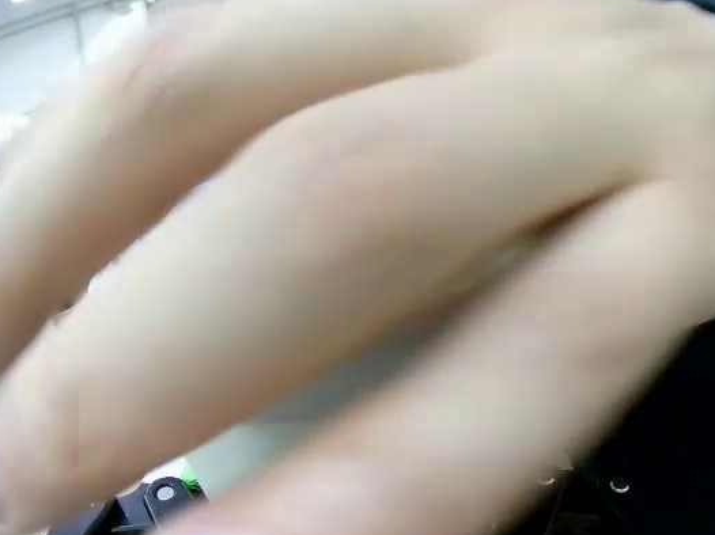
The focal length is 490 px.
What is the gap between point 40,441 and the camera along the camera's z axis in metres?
0.050

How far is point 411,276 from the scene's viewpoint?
54 millimetres

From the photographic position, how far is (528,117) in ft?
0.180

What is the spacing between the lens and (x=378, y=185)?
0.169 ft

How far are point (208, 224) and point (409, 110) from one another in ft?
0.085

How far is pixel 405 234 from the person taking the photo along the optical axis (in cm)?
5.2

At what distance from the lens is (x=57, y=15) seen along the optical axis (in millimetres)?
4688

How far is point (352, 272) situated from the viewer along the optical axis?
52 mm

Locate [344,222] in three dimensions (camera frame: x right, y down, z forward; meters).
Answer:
(-0.001, -0.005, 0.051)

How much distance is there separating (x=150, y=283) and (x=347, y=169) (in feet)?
0.081

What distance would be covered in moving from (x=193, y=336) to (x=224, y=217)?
0.013m

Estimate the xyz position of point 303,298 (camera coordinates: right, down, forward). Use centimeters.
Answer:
(-0.6, 0.3, 5.2)

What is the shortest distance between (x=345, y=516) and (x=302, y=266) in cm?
2.8

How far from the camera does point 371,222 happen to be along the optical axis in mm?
52

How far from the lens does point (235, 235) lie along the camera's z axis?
0.051 meters

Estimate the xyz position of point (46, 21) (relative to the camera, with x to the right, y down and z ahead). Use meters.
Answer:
(-3.721, -3.035, 4.636)
